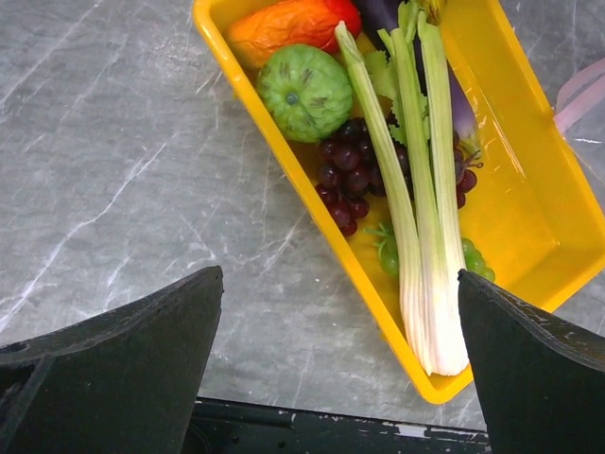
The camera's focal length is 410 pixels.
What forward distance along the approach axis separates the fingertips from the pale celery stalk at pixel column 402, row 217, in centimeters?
13 cm
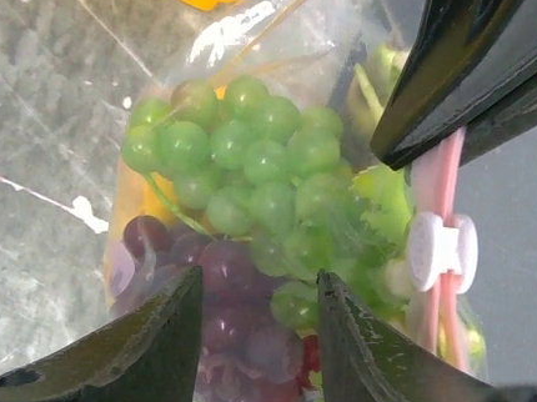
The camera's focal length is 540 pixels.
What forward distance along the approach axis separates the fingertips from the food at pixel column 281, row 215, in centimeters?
2 cm
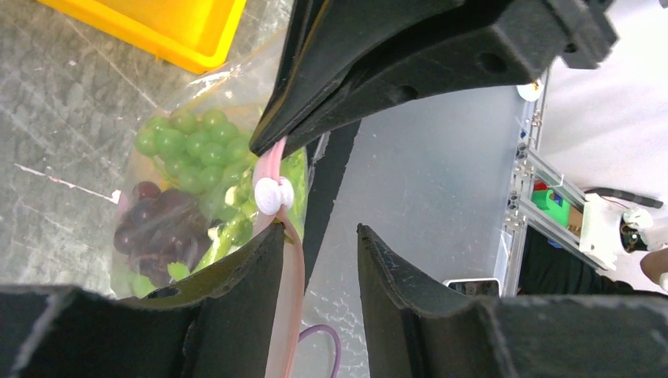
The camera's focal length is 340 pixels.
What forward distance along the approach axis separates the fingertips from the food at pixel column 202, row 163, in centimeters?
7 cm
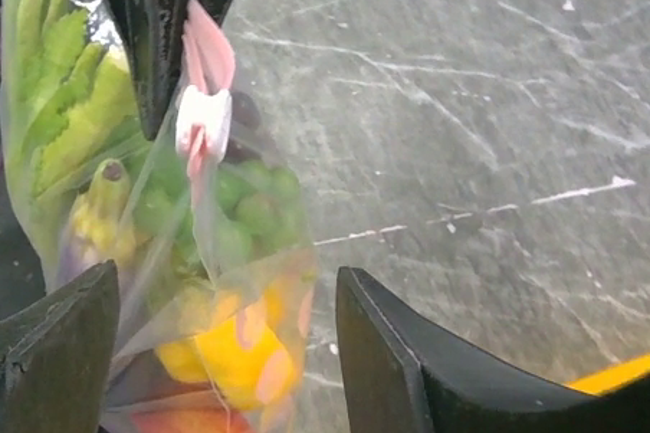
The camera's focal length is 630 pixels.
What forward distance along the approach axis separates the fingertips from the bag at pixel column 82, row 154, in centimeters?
8 cm
